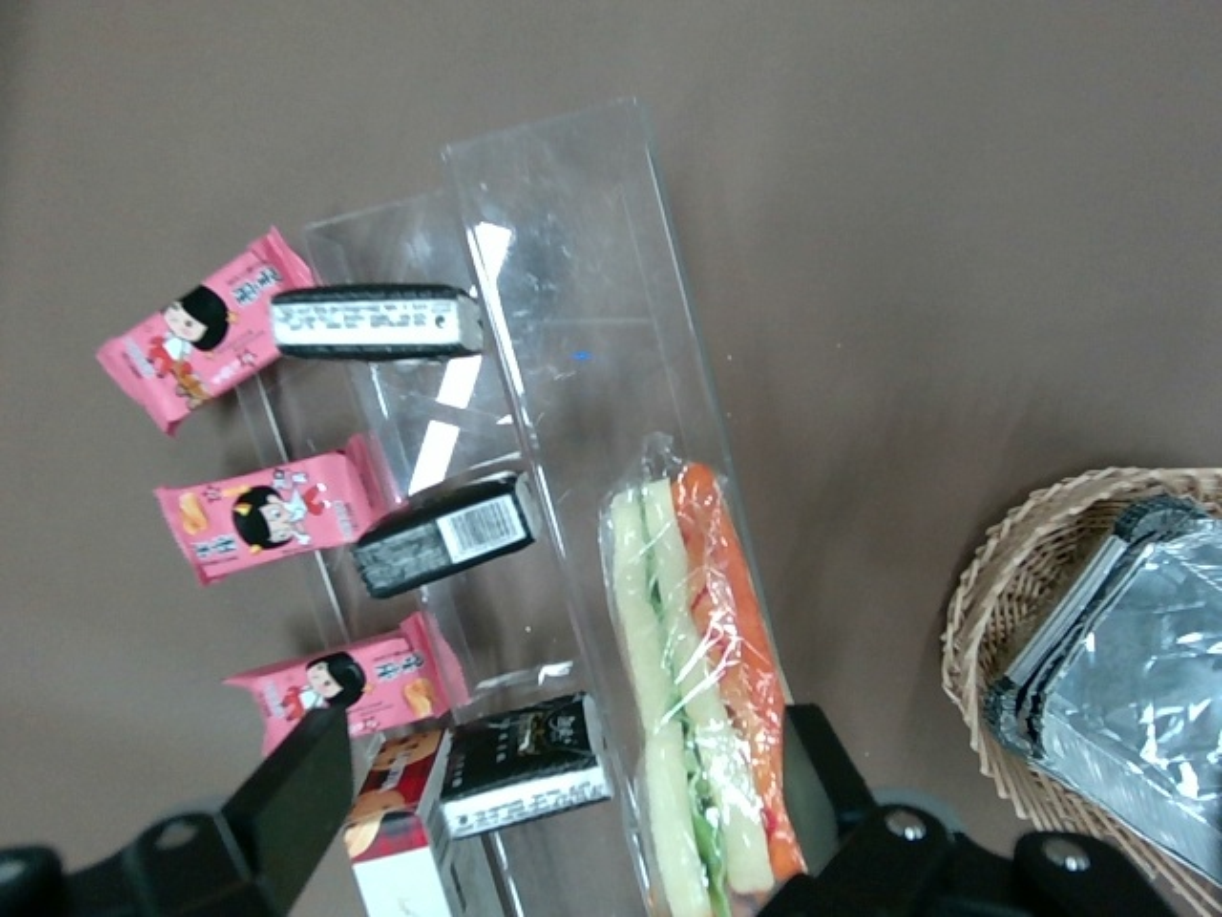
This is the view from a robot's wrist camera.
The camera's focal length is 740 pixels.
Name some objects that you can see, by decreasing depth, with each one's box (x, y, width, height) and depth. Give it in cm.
wicker basket: [943, 468, 279, 449]; 44.3 cm
silver plastic package: [999, 510, 223, 373]; 40.9 cm
pink snack packet: [225, 611, 229, 144]; 39.4 cm
silver plastic package: [985, 497, 224, 260]; 39.3 cm
pink snack packet: [155, 434, 231, 151]; 37.7 cm
pink snack packet: [97, 227, 216, 207]; 36.3 cm
red and white box: [344, 730, 152, 187]; 36.0 cm
clear plastic display stand: [242, 101, 505, 814]; 27.8 cm
wrapped sandwich: [601, 462, 203, 455]; 24.4 cm

